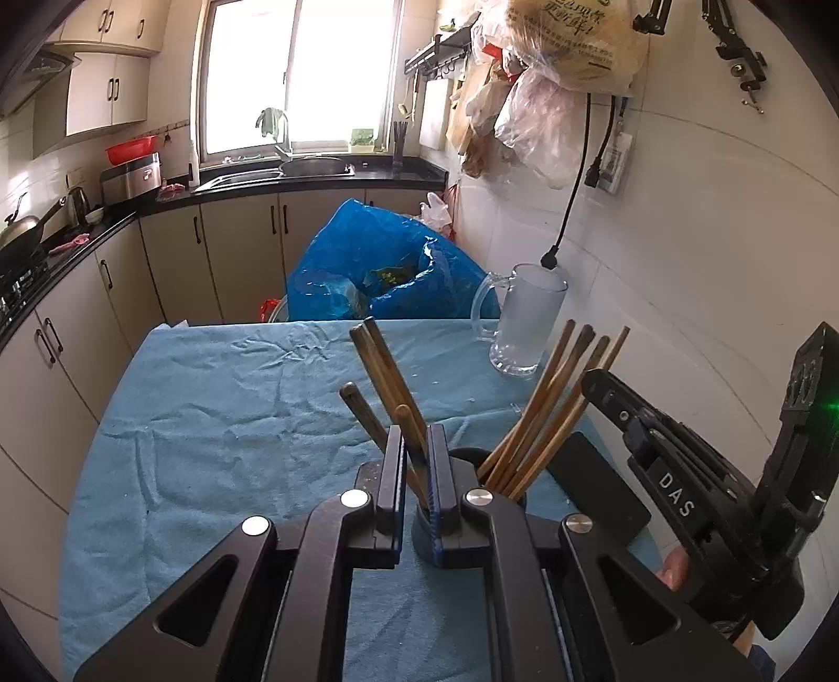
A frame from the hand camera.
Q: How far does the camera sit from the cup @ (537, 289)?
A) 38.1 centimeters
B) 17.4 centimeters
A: A) 38.1 centimeters
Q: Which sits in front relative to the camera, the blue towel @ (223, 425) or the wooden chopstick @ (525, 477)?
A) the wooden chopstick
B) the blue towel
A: A) the wooden chopstick
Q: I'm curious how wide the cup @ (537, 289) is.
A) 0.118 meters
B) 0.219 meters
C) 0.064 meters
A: A) 0.118 meters
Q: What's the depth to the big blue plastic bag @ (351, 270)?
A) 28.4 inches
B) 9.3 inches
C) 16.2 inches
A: A) 28.4 inches
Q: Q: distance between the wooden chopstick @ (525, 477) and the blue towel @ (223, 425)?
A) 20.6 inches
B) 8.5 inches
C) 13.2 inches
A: C) 13.2 inches
